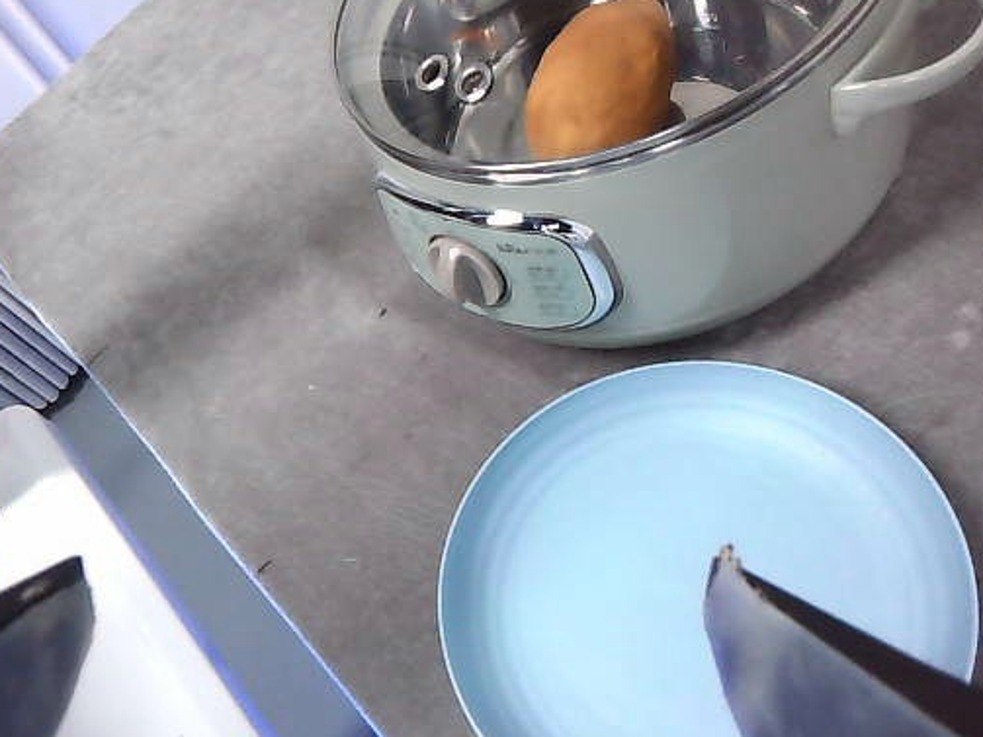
the lid at pixel 446,30 forward separation from the fingertips along the gripper's axis ... 14.4 in
the orange-brown oval potato at pixel 597,94 fingertip range ... 12.2 in
the lid at pixel 446,30 offset above or below gripper aim (wrist camera) ... 3.5 in up
L/R of the plate at pixel 593,520 w.r.t. gripper ... right
the lid at pixel 446,30 lateral displacement from the fingertips ... 0.9 in right
the plate at pixel 593,520 depth along approach from the fingertips ... 9.1 in
